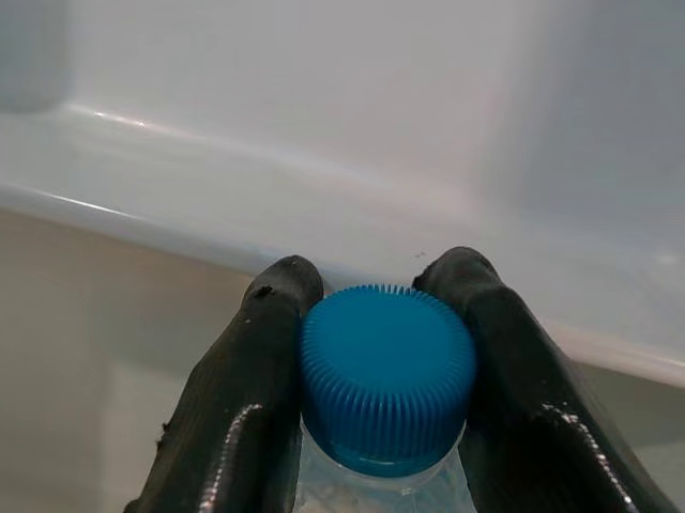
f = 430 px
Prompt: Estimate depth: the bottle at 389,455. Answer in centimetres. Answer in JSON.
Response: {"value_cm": 6.6}

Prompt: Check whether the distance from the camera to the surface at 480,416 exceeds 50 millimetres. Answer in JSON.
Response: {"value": true}

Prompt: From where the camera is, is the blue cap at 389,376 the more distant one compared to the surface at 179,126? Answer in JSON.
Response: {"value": false}

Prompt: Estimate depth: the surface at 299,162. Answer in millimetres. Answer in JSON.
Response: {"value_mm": 160}

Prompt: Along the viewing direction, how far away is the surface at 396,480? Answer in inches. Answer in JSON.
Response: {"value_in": 2.8}

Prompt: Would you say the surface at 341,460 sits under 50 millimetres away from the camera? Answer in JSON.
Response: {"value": false}

